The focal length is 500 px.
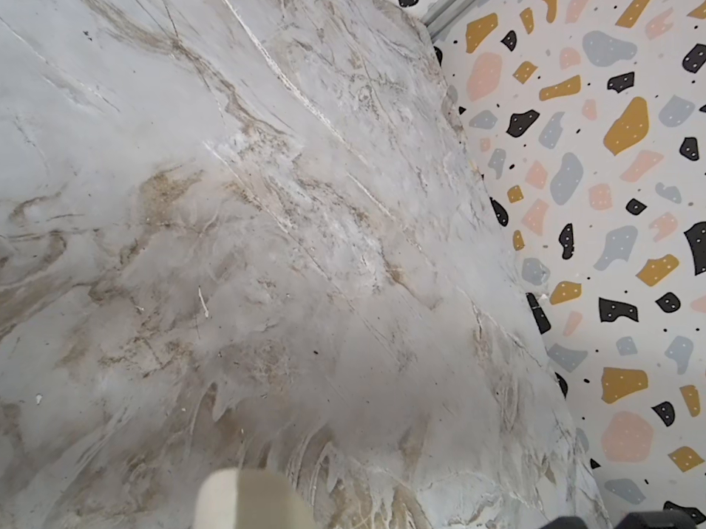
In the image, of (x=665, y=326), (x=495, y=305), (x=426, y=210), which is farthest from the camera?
(x=665, y=326)

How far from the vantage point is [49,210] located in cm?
24.7

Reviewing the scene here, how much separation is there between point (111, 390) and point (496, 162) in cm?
66.3

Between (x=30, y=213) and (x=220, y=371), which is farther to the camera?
(x=220, y=371)

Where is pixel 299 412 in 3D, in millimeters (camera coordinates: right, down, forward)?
(-38, 93, 323)

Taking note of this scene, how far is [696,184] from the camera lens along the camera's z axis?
648 mm

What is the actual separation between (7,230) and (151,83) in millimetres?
153

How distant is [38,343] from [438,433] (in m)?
0.323

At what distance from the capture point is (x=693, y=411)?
2.081ft

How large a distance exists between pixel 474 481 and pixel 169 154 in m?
0.354

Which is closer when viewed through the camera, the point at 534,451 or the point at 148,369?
the point at 148,369

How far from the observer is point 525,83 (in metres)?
0.759

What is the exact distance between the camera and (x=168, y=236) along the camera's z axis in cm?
29.9

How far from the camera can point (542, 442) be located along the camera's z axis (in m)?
0.559

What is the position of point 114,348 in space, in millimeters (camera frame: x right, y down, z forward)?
(-127, 42, 245)

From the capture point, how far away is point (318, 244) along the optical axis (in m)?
0.406

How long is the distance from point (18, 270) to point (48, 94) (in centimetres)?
10.8

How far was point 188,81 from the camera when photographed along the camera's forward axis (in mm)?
367

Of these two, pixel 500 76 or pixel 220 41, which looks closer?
pixel 220 41

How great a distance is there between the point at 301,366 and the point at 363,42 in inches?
16.13

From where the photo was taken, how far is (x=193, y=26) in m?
0.395

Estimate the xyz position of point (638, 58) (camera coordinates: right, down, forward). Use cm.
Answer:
(33.2, -22.7, 68.4)

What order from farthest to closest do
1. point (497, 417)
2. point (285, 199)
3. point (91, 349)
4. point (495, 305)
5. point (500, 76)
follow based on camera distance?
1. point (500, 76)
2. point (495, 305)
3. point (497, 417)
4. point (285, 199)
5. point (91, 349)
